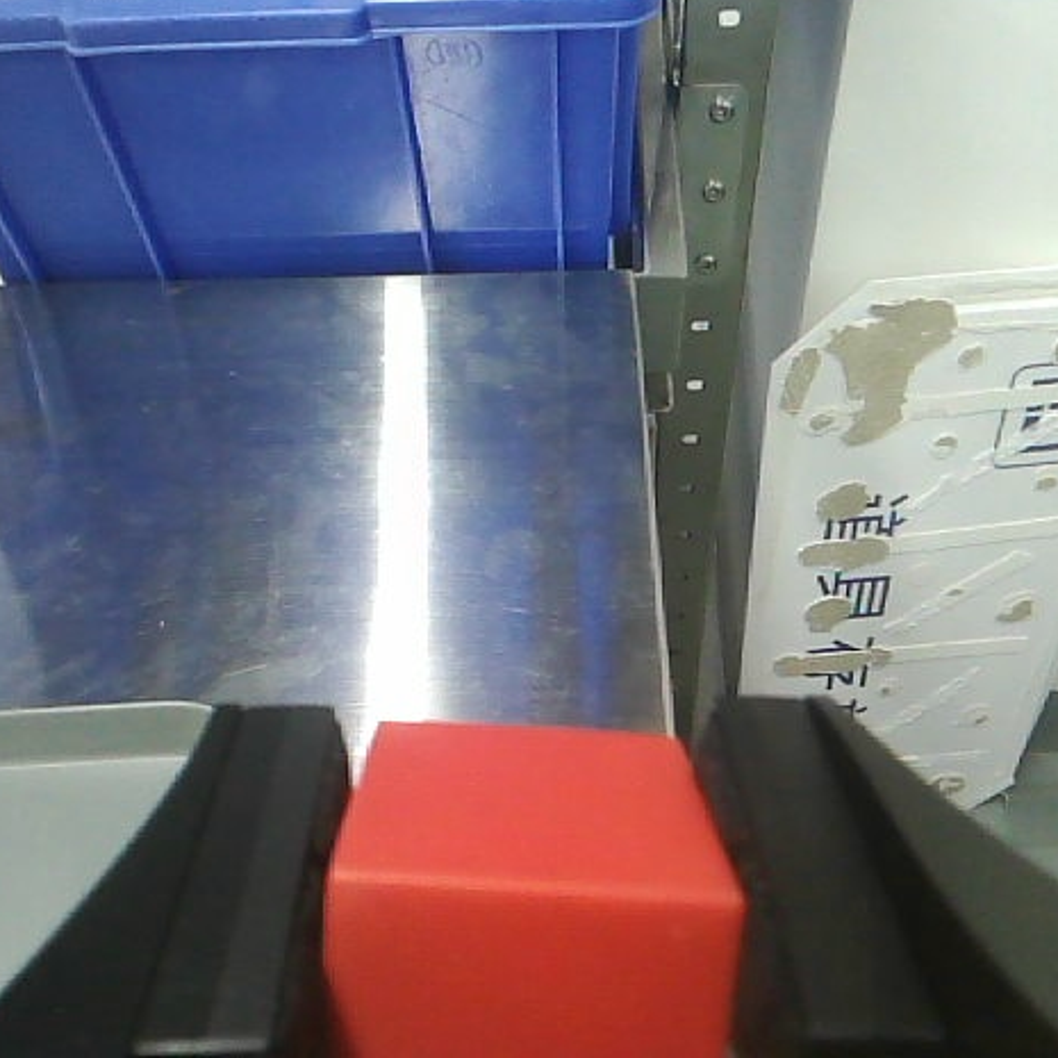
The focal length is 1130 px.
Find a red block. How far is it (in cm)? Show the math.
Location: (538, 899)
Opposite edges: (328, 890), (740, 890)
Span in the image = 740 - 328 = 412 px
Real span ~ 3.2 cm
Distance = focal length * real span / span in the image = 1130 * 3.2 / 412 = 8.8 cm
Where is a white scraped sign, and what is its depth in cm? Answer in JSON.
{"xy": [963, 422], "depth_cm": 87.9}
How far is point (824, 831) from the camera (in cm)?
9.2
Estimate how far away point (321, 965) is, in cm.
8.7
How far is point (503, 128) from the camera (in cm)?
50.7
